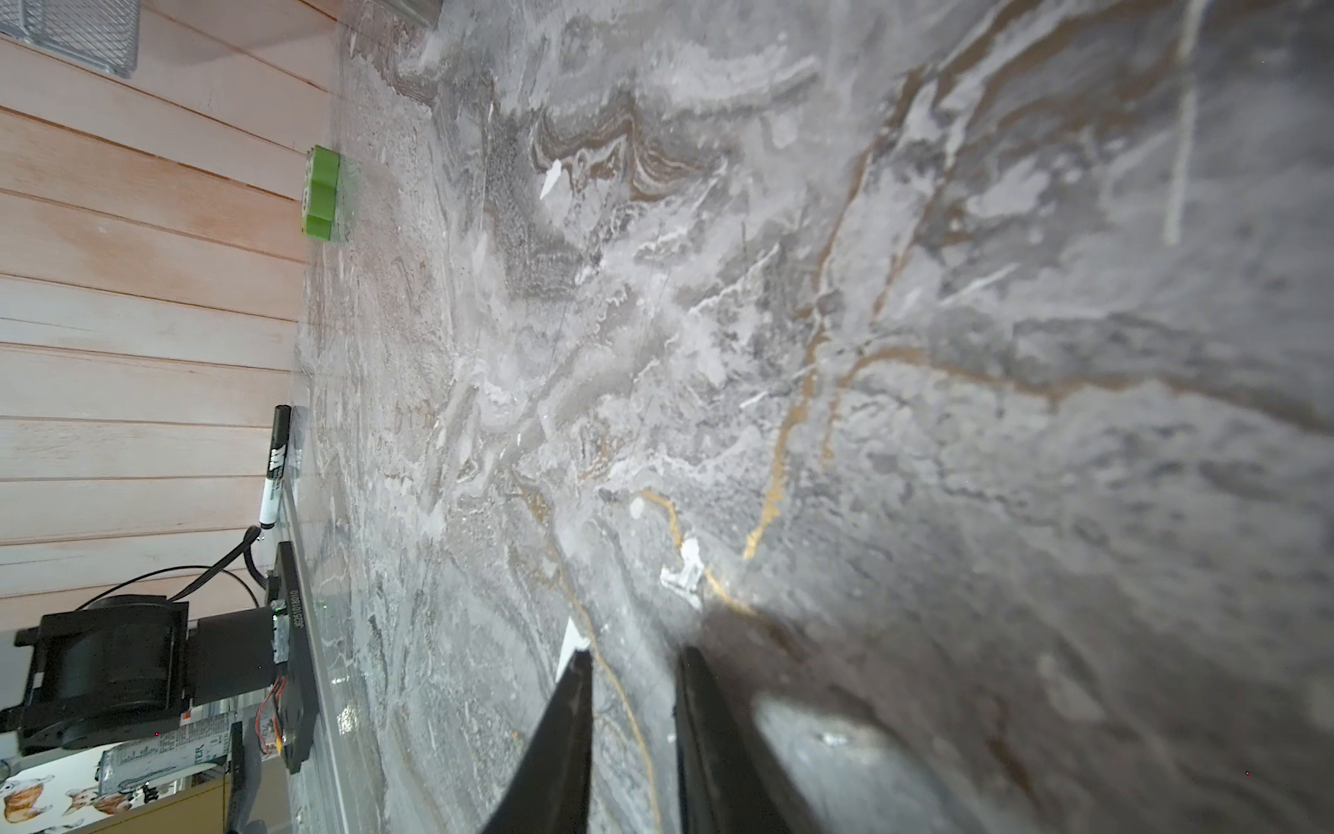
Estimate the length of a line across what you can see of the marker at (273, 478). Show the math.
Actual size ≈ 14.7 cm
Edges: (266, 529), (285, 404)
Size in pixels = √((285 - 266)² + (529 - 404)²) = 126 px
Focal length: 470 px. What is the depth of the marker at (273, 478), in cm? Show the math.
Distance from the camera = focal length · actual size / size in pixels = 470 · 14.7 / 126 = 54.8 cm
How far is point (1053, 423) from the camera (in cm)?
5.9
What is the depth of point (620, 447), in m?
0.12
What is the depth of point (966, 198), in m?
0.07
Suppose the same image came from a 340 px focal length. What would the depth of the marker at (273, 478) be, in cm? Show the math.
Distance from the camera = focal length · actual size / size in pixels = 340 · 14.7 / 126 = 39.7 cm
